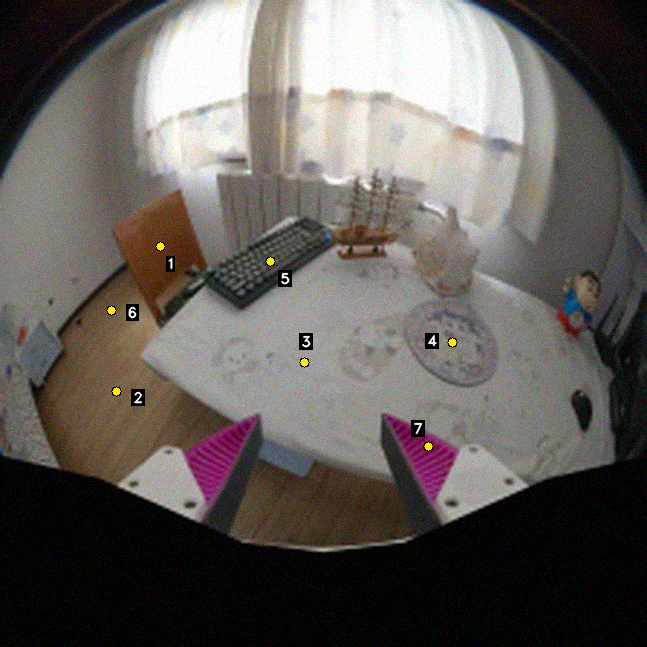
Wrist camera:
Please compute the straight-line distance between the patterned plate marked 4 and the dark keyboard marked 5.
42.9 centimeters.
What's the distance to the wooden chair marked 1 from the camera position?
80.5 centimeters.
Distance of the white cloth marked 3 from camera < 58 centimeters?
Yep.
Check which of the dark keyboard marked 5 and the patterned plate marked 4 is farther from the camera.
The dark keyboard.
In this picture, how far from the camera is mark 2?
108.8 centimeters.
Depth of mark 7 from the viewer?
10.6 centimeters.
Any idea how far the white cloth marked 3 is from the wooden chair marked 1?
80.5 centimeters.
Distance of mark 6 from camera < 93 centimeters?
Nope.
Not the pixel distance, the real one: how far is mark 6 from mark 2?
82.6 centimeters.
